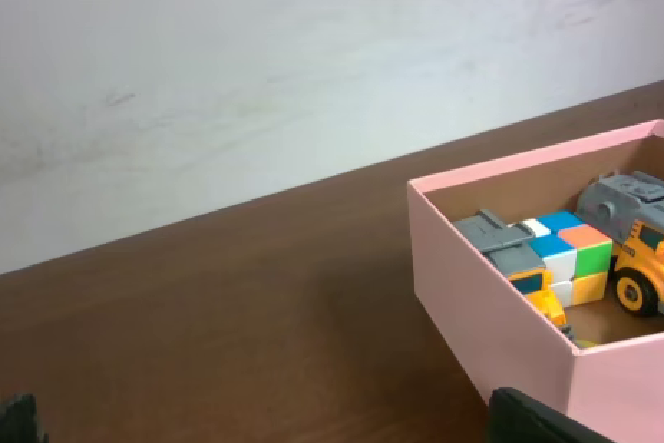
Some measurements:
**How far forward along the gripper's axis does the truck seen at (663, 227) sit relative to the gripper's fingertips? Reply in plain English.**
That'd be 19.2 cm.

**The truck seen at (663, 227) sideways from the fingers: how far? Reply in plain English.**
24.5 cm right to line up with the truck seen at (663, 227).

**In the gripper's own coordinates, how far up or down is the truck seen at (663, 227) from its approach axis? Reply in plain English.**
The gripper's vertical error to the truck seen at (663, 227), expressed in its own frame, is 4.0 cm down.

